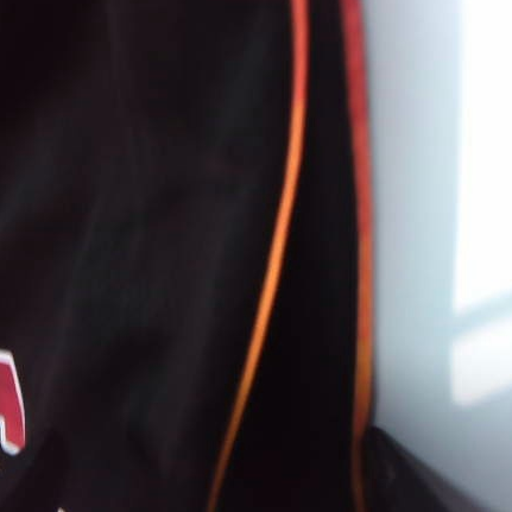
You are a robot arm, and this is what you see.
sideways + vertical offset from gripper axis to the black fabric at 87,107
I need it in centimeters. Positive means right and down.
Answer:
-4.2, -3.6
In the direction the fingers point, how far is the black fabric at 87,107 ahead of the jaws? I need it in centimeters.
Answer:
7.9
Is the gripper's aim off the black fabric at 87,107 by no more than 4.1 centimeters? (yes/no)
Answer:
no
